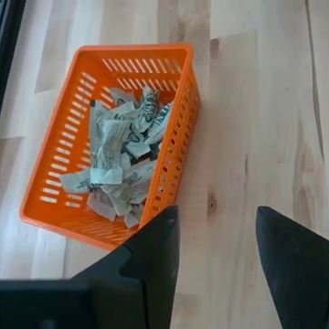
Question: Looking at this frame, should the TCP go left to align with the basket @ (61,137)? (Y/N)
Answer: Y

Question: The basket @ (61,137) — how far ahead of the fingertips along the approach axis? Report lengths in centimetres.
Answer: Along the gripper's pointing direction, the basket @ (61,137) lies ahead of the fingertips by 14.4 cm.

